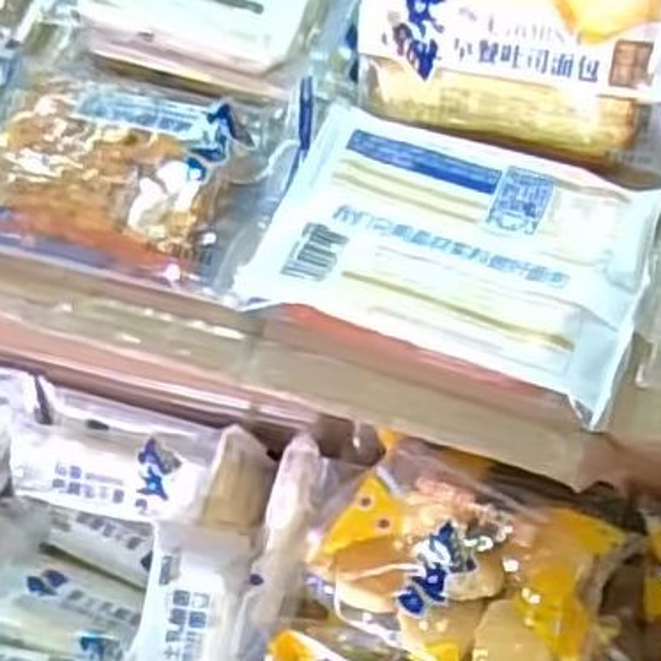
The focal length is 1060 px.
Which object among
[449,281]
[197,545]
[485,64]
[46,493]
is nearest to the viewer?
[449,281]

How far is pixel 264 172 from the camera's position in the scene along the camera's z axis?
44.0cm

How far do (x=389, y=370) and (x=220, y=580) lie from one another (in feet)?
0.48

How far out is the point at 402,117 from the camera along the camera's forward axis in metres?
0.45

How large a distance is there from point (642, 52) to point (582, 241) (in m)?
0.08

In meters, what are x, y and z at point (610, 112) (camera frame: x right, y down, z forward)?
(0.111, -0.086, 0.424)

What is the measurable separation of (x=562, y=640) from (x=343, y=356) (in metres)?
0.14

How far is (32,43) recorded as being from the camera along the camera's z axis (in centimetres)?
52.0

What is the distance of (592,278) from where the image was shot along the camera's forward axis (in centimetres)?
38.4

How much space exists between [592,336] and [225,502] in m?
0.21

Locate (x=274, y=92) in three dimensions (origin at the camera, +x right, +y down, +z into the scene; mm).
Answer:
(-23, -99, 465)

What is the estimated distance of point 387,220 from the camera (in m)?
0.41

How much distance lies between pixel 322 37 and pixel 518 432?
0.636 feet

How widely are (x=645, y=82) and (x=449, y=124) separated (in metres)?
0.08

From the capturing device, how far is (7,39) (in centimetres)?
52.0

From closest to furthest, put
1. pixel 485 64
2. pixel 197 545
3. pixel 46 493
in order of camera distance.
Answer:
pixel 485 64
pixel 197 545
pixel 46 493

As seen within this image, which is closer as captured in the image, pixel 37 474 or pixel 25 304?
pixel 25 304

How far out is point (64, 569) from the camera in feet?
1.79

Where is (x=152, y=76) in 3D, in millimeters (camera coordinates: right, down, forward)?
(-76, -109, 486)

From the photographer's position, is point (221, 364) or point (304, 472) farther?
point (304, 472)

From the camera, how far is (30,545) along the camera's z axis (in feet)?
1.83

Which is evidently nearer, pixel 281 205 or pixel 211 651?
pixel 281 205

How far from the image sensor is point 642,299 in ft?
1.26
